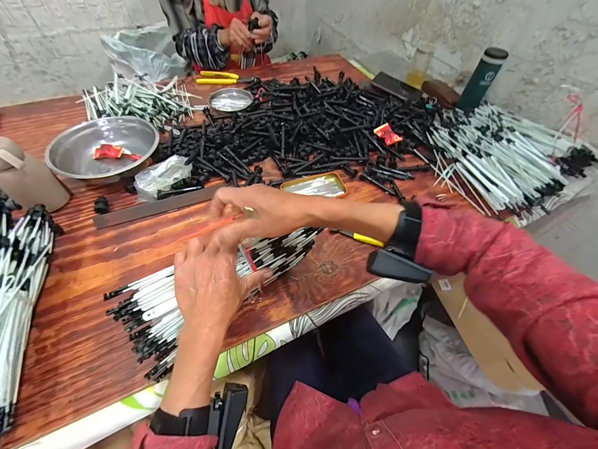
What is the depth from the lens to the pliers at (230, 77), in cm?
89.6
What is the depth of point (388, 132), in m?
0.682
